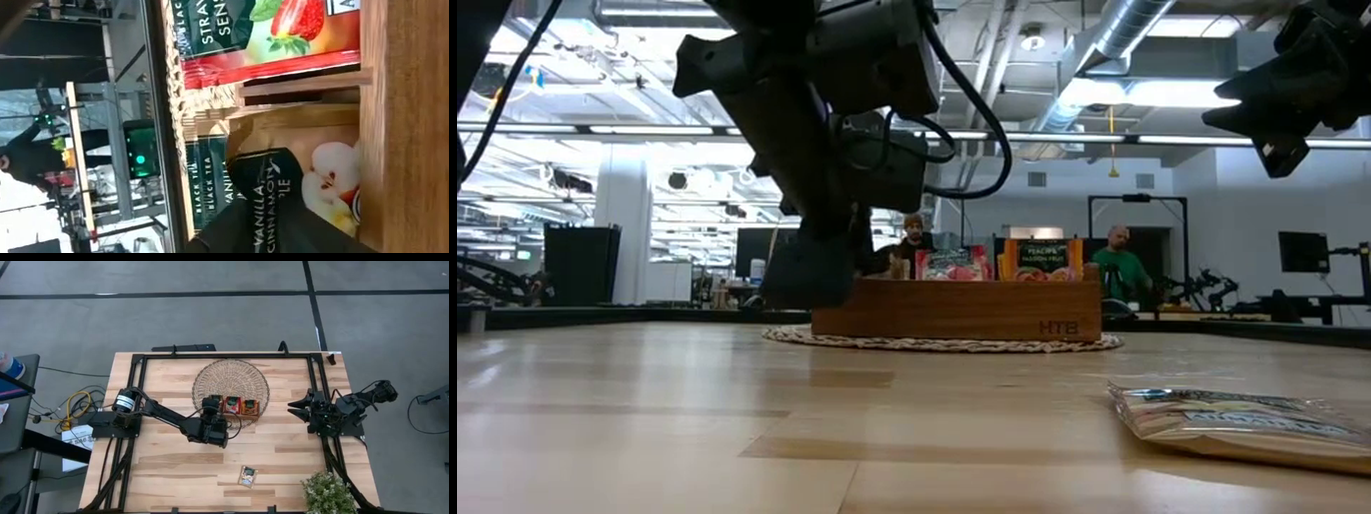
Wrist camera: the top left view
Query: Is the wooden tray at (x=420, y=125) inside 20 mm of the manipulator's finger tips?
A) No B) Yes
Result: A) No
